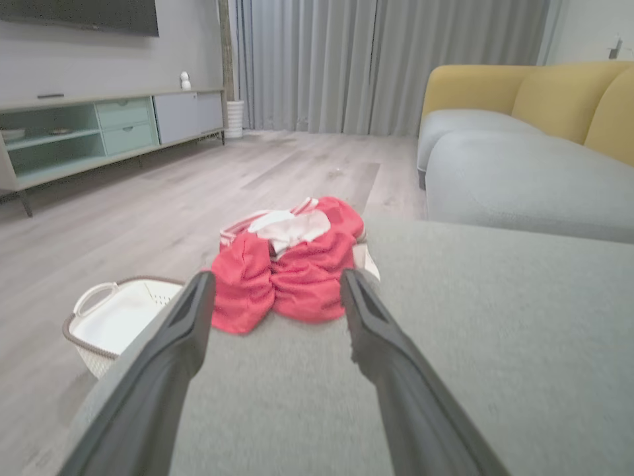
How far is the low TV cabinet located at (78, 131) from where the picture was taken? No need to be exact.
1.62 metres from the camera.

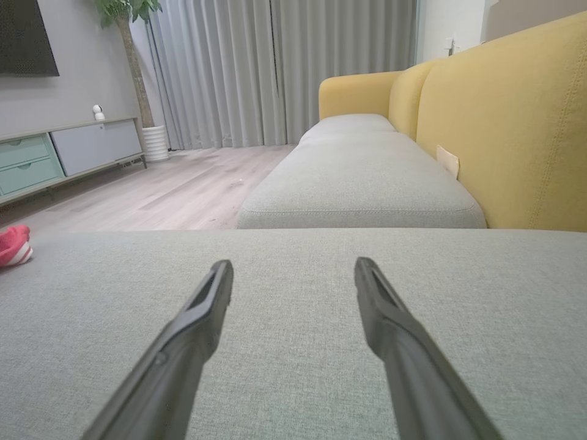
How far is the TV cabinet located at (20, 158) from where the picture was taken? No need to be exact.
1.90 metres from the camera.

